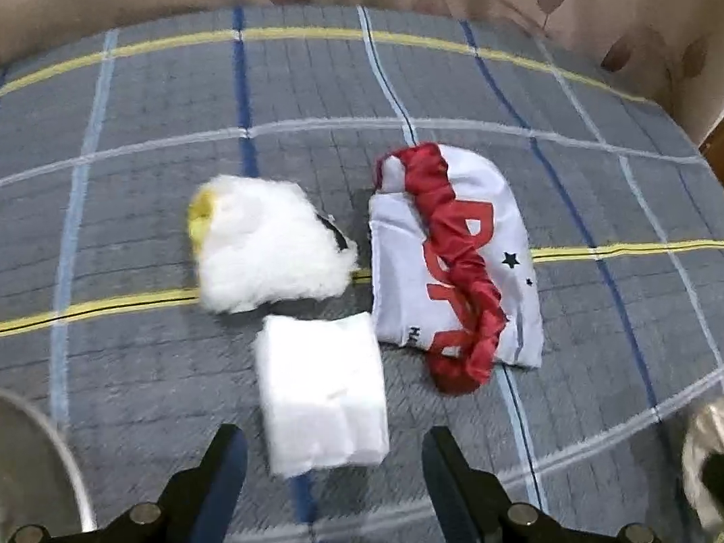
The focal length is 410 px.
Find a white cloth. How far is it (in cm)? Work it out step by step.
Location: (319, 372)
Edges: (314, 320), (331, 467)
Size in the image = √((331 − 314)² + (467 − 320)²) = 148 px
True size ≈ 5.8 cm
Depth = focal length × true size / size in the image = 410 × 5.8 / 148 = 16.1 cm
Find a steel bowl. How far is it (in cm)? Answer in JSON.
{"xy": [4, 479], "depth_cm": 13.2}
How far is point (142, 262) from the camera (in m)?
0.187
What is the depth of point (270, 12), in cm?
26.5
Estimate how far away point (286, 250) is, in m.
0.154
